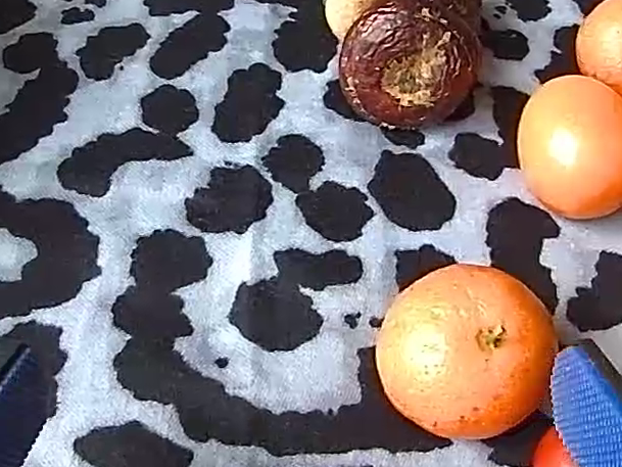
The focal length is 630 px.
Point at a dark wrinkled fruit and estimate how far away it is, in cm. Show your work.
Position in the image: (412, 57)
Edge pixels: (343, 40), (472, 88)
Size in pixels = √((472 − 343)² + (88 − 40)²) = 138 px
True size ≈ 4.0 cm
Depth = focal length × true size / size in pixels = 630 × 4.0 / 138 = 18.3 cm
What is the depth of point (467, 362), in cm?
11.6
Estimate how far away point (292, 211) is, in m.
0.17
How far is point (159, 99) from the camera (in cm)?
19.5
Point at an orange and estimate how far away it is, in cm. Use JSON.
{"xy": [463, 343], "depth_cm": 11.8}
